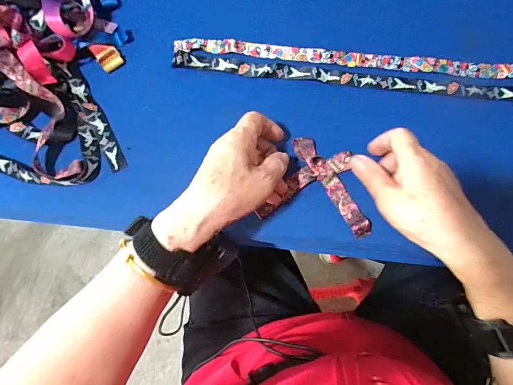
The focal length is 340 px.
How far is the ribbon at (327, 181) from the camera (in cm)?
38.6
